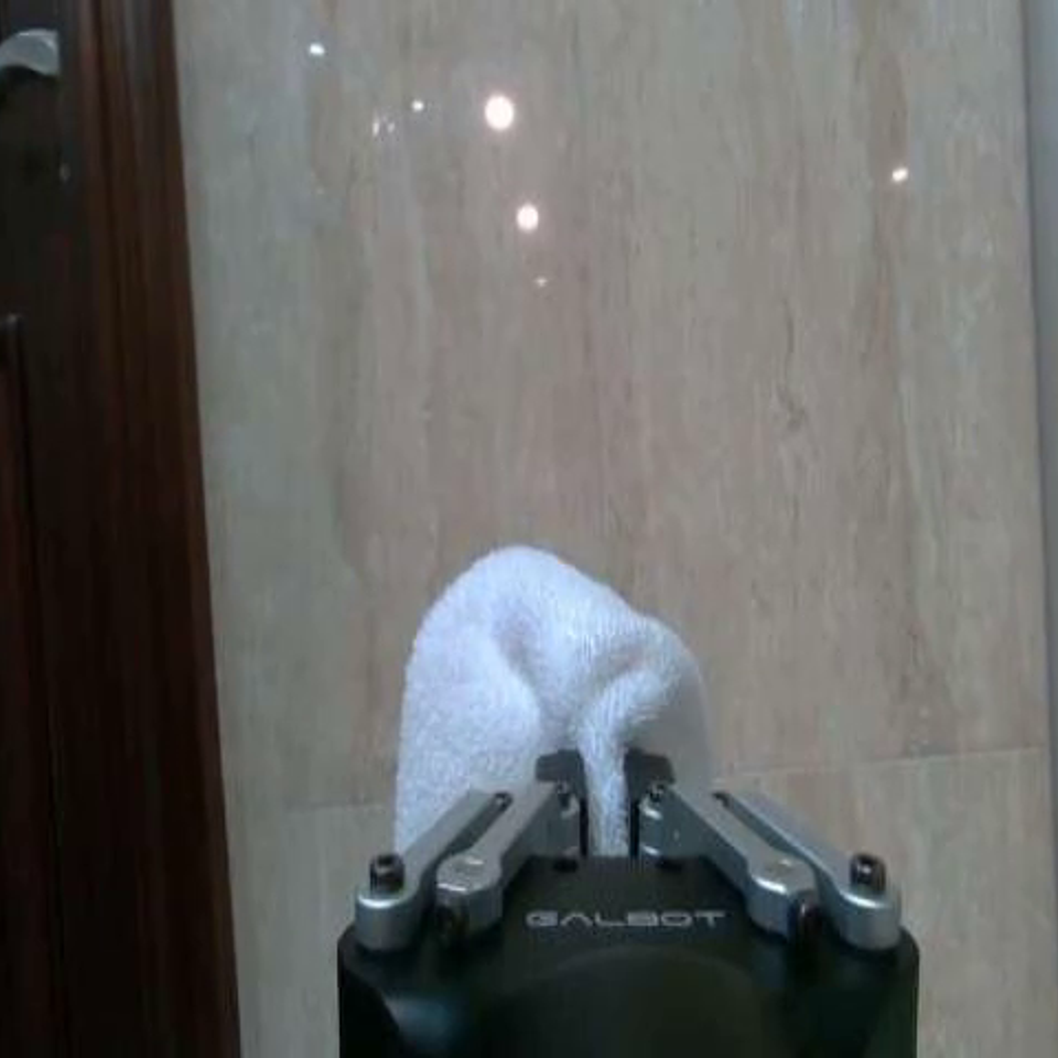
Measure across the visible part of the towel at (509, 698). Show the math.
Real size ≈ 9.7 cm
Edges: (404, 696), (704, 702)
Size in the image = √((704 - 404)² + (702 - 696)²) = 300 px
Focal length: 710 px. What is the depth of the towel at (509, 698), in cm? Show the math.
Depth = focal length × real size / size in the image = 710 × 9.7 / 300 = 23.0 cm
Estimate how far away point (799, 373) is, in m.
0.43
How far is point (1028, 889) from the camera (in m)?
0.42
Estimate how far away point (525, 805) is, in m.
0.16
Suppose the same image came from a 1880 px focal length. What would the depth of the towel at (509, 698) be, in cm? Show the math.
Depth = focal length × real size / size in the image = 1880 × 9.7 / 300 = 60.8 cm
